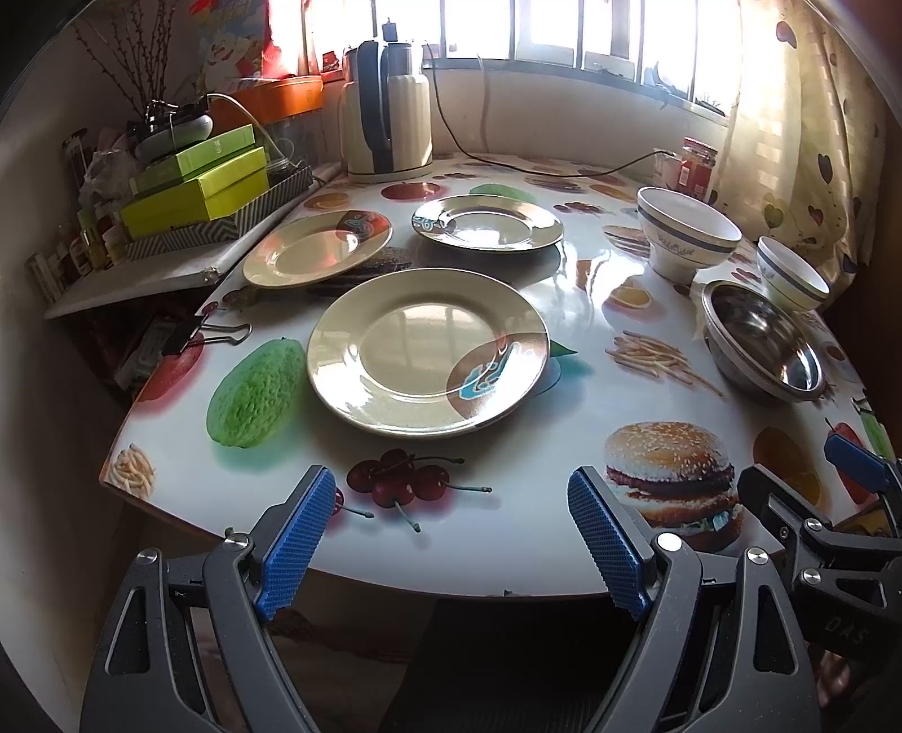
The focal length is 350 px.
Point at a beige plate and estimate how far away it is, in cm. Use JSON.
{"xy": [433, 352], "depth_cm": 21.4}
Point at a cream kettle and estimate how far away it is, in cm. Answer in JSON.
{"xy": [383, 105], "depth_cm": 34.6}
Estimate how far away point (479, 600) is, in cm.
12.5
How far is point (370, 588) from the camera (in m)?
0.13
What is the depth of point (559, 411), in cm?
18.6
